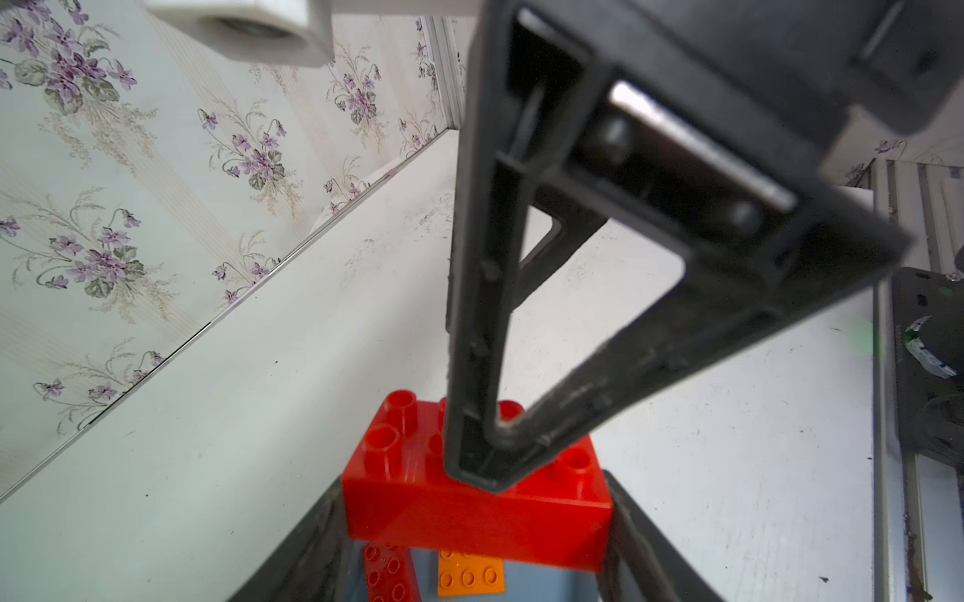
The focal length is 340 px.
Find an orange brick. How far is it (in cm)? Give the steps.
Position in the image: (470, 573)
Edge pixels: (438, 574), (503, 574)
Apparent size = 503 − 438 = 65 px
True size ≈ 4.8 cm
Depth = focal length × true size ÷ apparent size = 340 × 4.8 ÷ 65 = 25.1 cm
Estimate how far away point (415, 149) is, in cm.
77.3
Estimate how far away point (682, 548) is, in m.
0.251
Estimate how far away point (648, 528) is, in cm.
7.2
